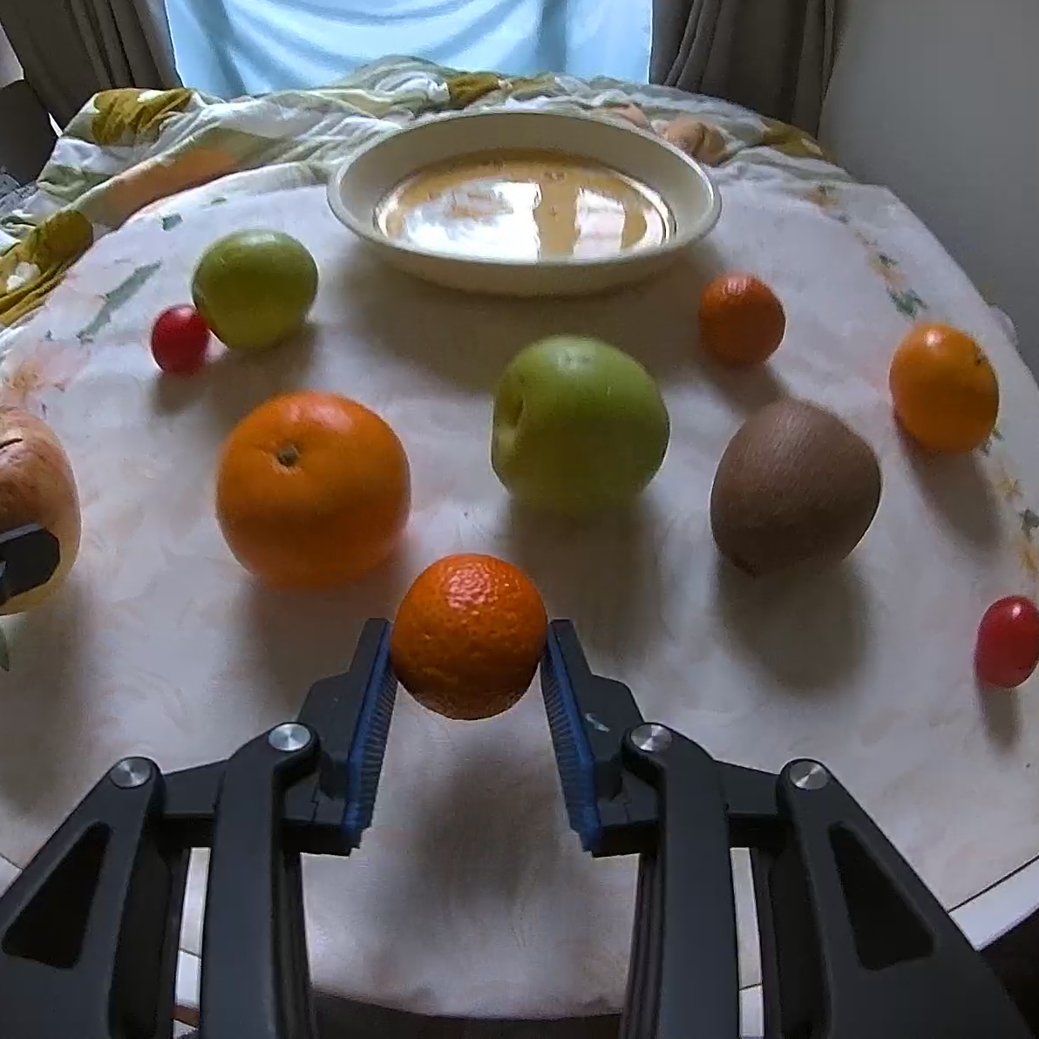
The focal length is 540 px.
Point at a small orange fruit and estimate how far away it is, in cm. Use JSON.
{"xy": [471, 623], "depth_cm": 10.2}
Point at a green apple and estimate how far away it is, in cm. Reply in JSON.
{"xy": [582, 427], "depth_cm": 13.5}
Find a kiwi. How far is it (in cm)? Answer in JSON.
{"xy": [795, 493], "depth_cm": 12.7}
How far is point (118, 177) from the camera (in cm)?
65.1
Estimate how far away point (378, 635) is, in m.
0.11
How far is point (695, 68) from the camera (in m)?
0.91
